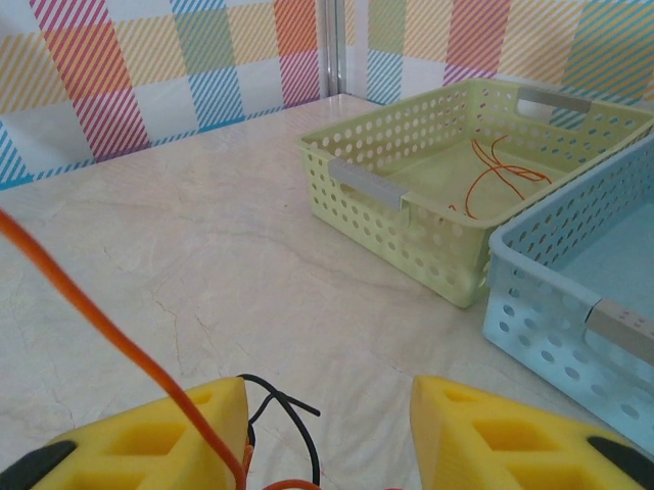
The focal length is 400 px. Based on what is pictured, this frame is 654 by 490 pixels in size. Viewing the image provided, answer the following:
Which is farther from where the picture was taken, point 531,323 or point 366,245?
point 366,245

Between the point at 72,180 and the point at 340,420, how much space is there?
1.579 ft

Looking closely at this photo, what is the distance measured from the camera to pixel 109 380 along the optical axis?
0.27 metres

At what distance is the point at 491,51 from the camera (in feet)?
1.76

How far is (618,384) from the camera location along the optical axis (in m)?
0.20

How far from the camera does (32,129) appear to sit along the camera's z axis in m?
0.55

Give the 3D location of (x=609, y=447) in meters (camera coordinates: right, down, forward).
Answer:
(0.043, 0.030, 0.060)

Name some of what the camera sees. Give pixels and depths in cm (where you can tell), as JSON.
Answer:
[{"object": "yellow-green basket", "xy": [388, 218], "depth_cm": 31.6}, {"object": "black cable", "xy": [282, 396]}]

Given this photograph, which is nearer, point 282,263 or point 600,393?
point 600,393

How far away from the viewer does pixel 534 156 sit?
0.47 meters

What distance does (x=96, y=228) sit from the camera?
16.68 inches

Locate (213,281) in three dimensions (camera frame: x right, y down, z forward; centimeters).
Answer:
(-9.3, 3.0, 34.3)

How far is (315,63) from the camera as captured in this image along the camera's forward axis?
77.6cm

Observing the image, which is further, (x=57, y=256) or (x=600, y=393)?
(x=57, y=256)

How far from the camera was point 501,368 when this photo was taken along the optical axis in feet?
0.85

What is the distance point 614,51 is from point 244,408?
537 millimetres

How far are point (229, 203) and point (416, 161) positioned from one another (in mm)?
231

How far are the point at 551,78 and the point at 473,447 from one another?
1.822 ft
